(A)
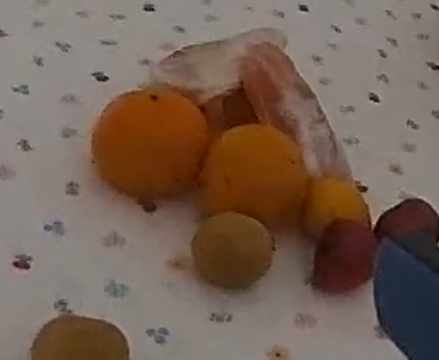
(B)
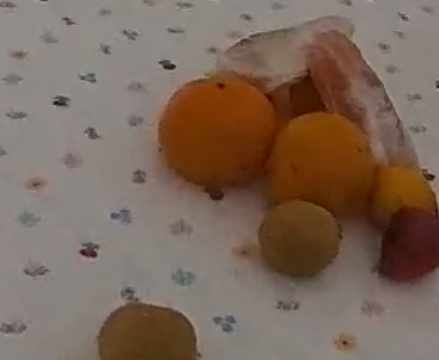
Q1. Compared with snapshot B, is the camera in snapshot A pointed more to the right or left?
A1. Right

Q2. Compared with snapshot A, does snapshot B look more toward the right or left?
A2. Left

